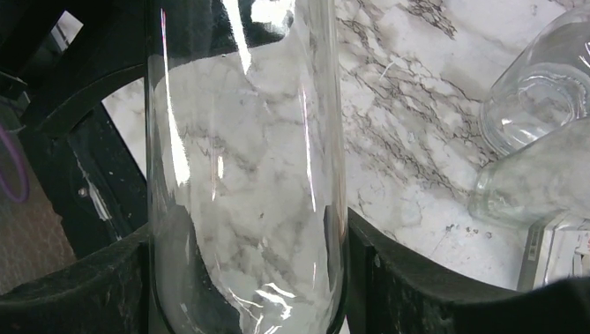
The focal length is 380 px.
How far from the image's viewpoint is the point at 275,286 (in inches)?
4.05

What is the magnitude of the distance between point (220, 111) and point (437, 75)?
1.188 feet

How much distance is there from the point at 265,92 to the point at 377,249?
5.2 centimetres

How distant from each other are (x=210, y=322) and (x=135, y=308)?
0.021 meters

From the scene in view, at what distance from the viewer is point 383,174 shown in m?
0.408

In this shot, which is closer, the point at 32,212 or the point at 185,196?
the point at 185,196

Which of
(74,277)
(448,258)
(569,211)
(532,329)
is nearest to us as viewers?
(532,329)

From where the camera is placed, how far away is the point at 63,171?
18.81 inches

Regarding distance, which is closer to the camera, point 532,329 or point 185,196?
point 532,329

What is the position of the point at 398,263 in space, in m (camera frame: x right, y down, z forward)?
(0.024, 0.022, 0.089)

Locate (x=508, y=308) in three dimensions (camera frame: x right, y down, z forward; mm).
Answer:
(23, 16, 43)

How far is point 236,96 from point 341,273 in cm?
5.9

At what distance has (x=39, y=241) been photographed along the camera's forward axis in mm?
469

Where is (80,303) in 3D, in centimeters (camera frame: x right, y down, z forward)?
(-3.7, 2.3, 6.3)

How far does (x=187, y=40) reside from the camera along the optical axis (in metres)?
0.109

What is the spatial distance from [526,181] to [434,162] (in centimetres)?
13.9

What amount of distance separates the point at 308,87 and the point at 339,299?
62 millimetres

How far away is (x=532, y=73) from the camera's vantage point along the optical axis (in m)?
0.280

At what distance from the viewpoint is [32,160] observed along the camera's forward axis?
1.603 feet

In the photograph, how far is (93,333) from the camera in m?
0.067

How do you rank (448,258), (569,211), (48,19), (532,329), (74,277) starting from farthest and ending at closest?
1. (448,258)
2. (569,211)
3. (48,19)
4. (74,277)
5. (532,329)

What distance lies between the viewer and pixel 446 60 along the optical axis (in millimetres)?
414

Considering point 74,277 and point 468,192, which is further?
point 468,192
